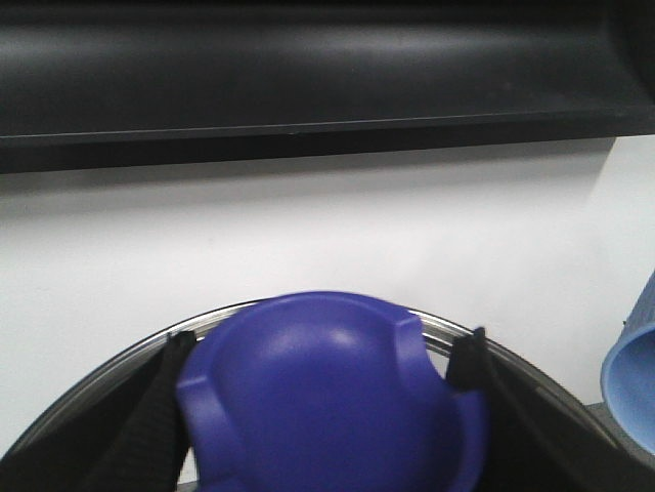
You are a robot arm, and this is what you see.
depth to the spot at pixel <288, 314>: 112 mm.
depth to the spot at pixel <211, 129>: 313 mm.
depth to the spot at pixel <647, 32>: 390 mm.
depth to the spot at pixel <356, 45>: 359 mm.
depth to the spot at pixel <168, 465>: 90 mm.
